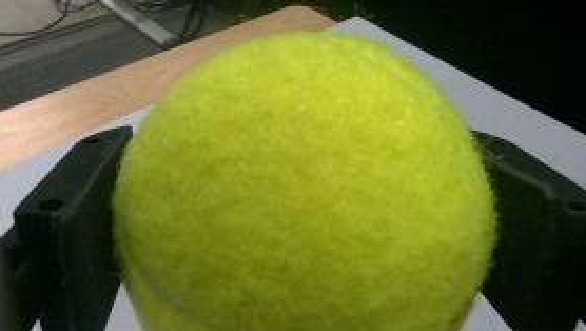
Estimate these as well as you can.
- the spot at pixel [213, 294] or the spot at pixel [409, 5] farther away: the spot at pixel [409, 5]
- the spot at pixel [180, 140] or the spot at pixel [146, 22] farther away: the spot at pixel [146, 22]
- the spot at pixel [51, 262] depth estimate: 7.1 centimeters
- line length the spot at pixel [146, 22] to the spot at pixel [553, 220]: 205.3 centimeters
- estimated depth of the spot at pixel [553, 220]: 7.9 centimeters
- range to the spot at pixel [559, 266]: 8.0 centimeters
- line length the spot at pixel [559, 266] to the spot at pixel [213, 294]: 6.1 centimeters
